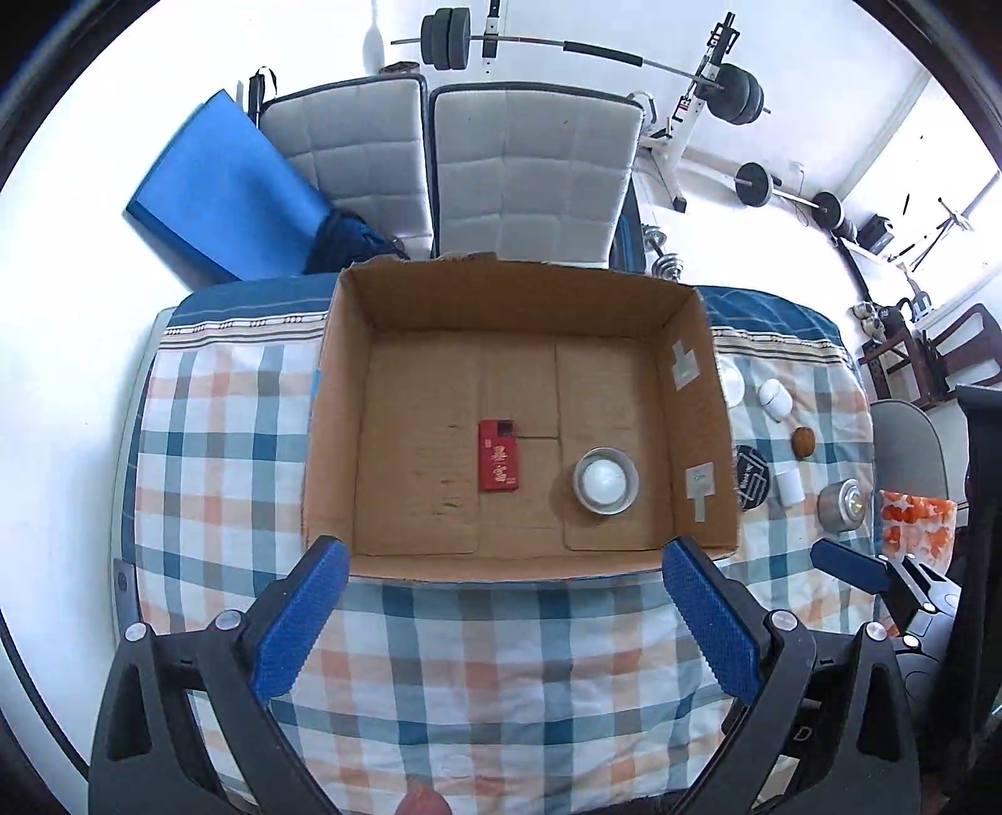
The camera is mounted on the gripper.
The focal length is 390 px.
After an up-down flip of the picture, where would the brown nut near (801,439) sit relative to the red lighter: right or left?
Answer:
right
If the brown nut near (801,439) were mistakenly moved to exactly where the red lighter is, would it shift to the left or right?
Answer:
left
